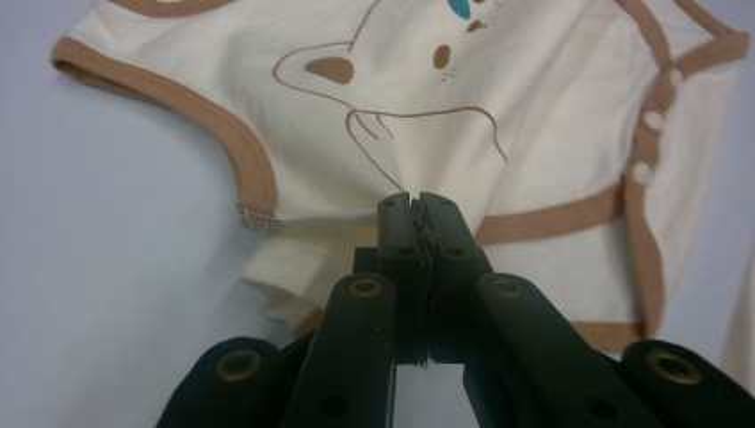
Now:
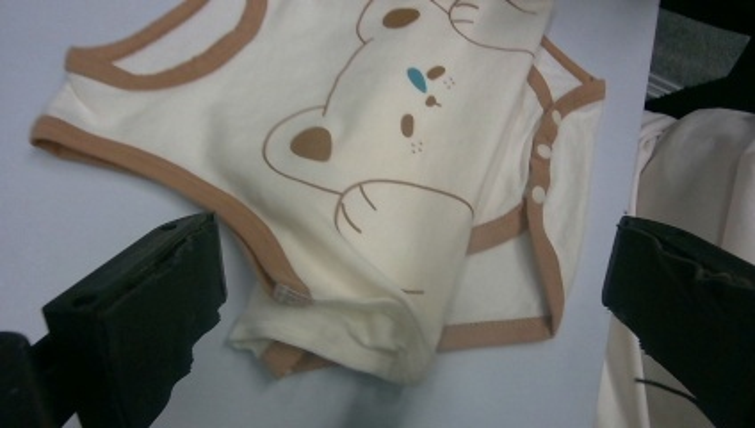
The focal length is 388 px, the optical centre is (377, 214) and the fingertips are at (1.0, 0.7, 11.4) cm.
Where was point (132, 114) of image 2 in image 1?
[150, 39]
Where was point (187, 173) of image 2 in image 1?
[193, 93]
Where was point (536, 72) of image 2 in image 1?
[654, 22]
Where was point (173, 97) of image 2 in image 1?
[193, 24]
